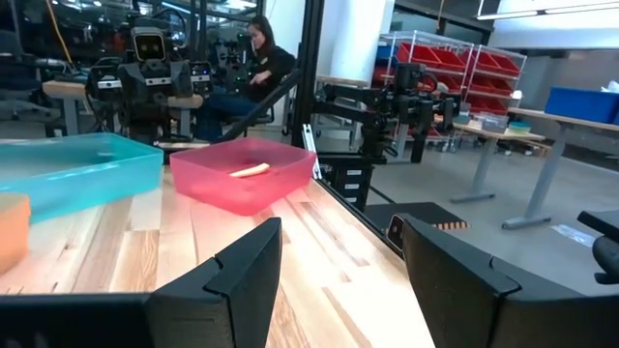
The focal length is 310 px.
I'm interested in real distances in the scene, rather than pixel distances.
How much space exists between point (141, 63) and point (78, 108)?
1599 mm

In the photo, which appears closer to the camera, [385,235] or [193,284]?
[193,284]

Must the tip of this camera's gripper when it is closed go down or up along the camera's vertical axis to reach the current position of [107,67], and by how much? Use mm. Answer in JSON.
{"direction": "up", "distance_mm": 195}

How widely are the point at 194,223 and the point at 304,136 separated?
38.6 cm

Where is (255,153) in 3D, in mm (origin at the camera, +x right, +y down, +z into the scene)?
(-136, -57, 750)

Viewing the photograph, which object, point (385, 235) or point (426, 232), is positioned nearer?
point (426, 232)

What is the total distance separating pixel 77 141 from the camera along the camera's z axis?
1.971 feet

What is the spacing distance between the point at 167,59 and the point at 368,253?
1.507 feet

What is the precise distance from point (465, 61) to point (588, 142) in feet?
7.356

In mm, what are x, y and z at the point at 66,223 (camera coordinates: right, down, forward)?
(-332, 63, 417)

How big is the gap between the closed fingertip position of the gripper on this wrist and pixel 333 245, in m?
0.357

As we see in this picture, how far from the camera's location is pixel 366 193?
91.6cm

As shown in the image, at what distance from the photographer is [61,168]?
577mm

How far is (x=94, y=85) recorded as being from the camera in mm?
499

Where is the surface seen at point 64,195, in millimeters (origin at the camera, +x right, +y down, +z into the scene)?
(-347, 26, 433)

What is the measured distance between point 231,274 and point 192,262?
34.5cm

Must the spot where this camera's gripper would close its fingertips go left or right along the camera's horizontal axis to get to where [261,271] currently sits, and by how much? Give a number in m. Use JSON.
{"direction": "left", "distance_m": 0.023}

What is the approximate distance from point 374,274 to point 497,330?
1.179ft

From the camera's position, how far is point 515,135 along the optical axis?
2.951 m

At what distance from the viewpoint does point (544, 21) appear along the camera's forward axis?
4.629 meters

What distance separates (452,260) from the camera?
0.074 m

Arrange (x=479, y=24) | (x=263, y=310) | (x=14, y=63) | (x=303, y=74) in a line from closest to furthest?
(x=263, y=310) < (x=303, y=74) < (x=14, y=63) < (x=479, y=24)

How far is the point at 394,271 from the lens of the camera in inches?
16.23

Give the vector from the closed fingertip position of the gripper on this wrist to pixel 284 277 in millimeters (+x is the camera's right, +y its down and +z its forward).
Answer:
(-43, 101, 263)

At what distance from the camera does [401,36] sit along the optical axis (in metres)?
4.512

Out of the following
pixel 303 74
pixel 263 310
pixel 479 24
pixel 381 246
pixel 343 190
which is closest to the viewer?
pixel 263 310
